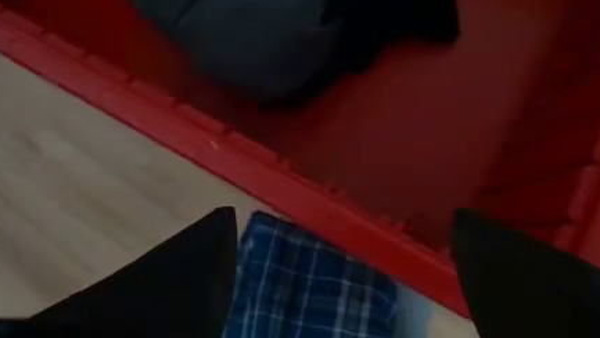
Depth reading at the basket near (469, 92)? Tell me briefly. Maybe 43.6 cm.
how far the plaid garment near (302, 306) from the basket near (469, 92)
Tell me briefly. Roughly 25.8 cm.
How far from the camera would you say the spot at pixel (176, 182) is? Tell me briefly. Estimated at 48.5 cm.
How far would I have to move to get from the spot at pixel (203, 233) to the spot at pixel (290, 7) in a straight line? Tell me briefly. 30.0 cm or so.
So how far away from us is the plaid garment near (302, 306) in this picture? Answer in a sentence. It's roughly 35.8 cm from the lens.
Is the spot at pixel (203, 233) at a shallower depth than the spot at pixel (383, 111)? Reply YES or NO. YES
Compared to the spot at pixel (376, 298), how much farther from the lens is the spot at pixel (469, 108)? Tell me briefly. Looks like 6.9 cm.
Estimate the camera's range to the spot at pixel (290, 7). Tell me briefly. 35.3 cm or so.
